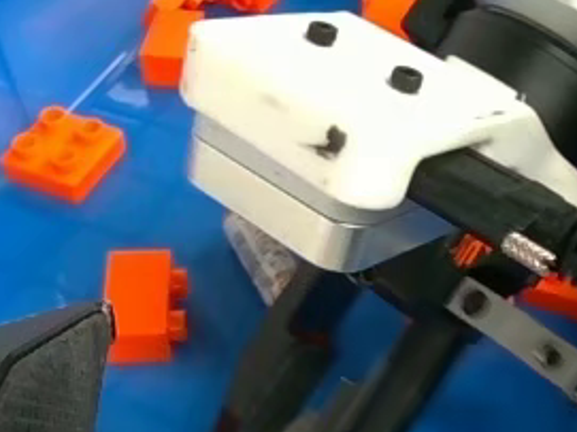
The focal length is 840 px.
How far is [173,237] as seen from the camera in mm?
271

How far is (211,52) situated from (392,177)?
38 millimetres

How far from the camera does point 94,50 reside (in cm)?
31.4

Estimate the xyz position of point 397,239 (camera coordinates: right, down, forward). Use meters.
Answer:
(0.019, 0.004, 0.150)

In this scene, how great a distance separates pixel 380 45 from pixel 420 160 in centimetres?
3.1

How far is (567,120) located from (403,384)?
71 mm

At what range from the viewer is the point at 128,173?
11.40 inches

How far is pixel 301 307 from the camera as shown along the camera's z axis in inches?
8.19

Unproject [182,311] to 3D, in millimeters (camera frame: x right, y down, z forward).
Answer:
(-30, 28, 243)

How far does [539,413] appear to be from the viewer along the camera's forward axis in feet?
0.72

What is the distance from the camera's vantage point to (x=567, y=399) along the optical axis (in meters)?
0.22

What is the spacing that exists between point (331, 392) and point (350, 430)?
0.088 feet

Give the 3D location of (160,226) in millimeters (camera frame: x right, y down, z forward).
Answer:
(-41, 4, 275)

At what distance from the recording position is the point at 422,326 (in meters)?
0.20

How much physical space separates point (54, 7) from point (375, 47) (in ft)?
0.56

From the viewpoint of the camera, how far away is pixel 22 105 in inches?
11.26

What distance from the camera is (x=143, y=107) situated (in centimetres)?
31.2
